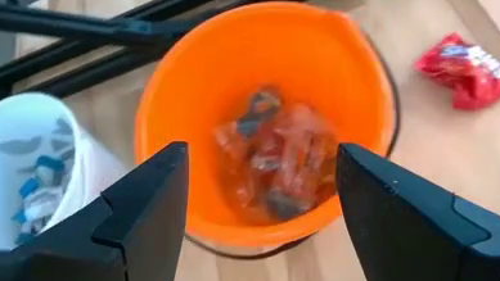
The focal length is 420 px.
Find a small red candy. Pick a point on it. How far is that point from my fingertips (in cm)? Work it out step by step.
Where the fingertips would meet: at (273, 166), depth ≈ 10.9 cm
Small red candy: at (458, 64), depth ≈ 34.5 cm
Forward = object depth - fingertip depth = 34.5 - 10.9 = 23.6 cm
Right of the fingertips ≈ 17.7 cm
Down from the fingertips ≈ -4.4 cm
Straight-line distance = √(forward² + right² + down²) = √(23.6² + 17.7² + (-4.4)²) = 29.8 cm
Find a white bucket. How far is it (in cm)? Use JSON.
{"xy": [26, 128], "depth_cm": 39.7}
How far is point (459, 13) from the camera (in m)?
0.396
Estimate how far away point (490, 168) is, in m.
0.328
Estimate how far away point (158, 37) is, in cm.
45.6
